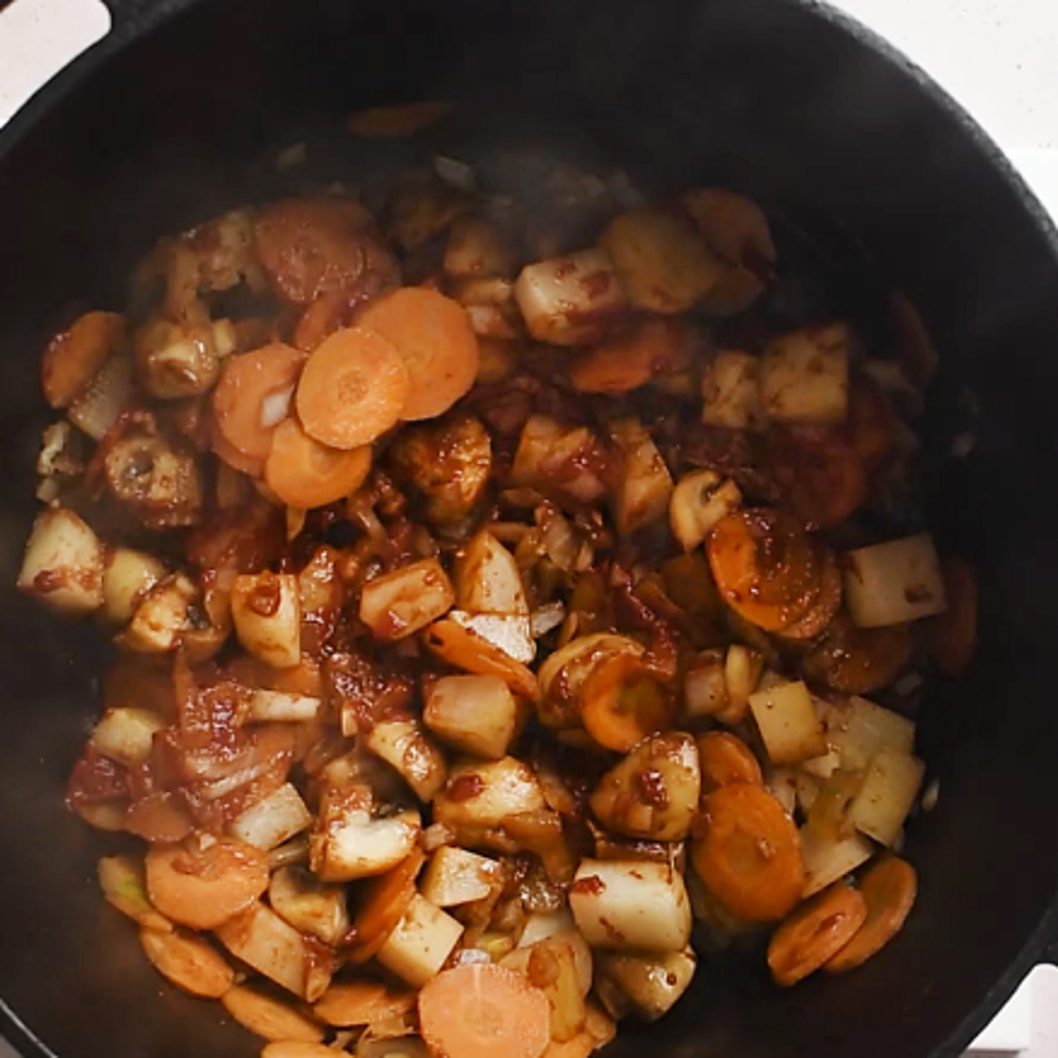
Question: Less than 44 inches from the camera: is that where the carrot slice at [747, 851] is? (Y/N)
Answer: Y

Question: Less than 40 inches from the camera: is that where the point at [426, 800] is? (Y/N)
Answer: Y

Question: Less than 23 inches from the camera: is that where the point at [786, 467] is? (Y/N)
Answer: Y

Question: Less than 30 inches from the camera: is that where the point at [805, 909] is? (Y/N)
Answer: Y

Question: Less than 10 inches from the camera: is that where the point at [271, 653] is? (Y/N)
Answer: N

